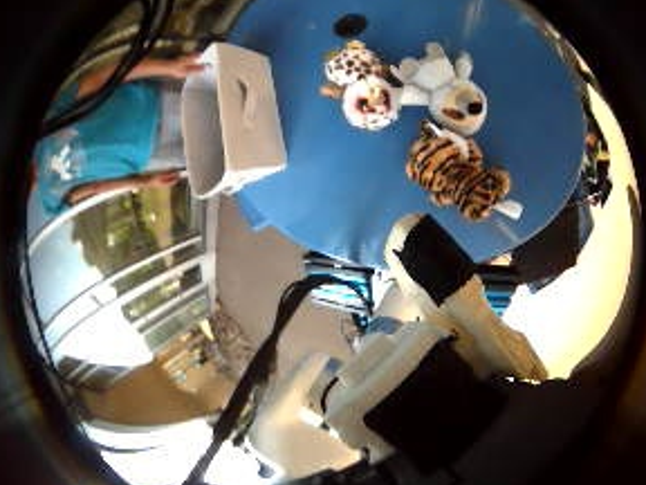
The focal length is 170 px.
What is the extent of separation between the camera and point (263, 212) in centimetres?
49.1

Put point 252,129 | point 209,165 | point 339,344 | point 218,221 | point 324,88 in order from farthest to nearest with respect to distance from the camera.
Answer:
point 218,221, point 339,344, point 209,165, point 252,129, point 324,88

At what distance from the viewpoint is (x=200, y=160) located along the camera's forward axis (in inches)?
13.30

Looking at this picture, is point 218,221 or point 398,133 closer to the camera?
point 398,133

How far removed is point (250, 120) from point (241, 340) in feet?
14.82

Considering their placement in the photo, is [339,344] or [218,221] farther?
[218,221]

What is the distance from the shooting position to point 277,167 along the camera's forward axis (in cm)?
34.5

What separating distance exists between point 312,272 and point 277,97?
0.50 metres

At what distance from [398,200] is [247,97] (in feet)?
1.15

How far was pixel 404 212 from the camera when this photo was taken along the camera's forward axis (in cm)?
29.4

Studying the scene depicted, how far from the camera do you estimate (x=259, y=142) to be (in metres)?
0.29

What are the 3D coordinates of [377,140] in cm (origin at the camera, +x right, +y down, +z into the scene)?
(9.8, -18.4, 26.7)

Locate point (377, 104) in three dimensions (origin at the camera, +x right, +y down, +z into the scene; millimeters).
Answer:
(77, -195, 188)

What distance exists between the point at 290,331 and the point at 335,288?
210.6 centimetres

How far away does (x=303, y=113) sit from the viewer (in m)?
0.31

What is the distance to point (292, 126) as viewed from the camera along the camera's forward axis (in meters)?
0.34

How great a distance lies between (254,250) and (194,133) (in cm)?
171.8

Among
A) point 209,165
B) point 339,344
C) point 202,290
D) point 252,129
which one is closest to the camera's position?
point 252,129

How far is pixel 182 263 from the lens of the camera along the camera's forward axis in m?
2.13

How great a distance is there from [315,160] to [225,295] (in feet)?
11.93

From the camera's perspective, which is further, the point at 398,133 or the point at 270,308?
the point at 270,308

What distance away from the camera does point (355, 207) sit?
1.124 feet

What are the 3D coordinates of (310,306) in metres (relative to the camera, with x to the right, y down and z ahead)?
(-0.135, 0.691, 1.764)
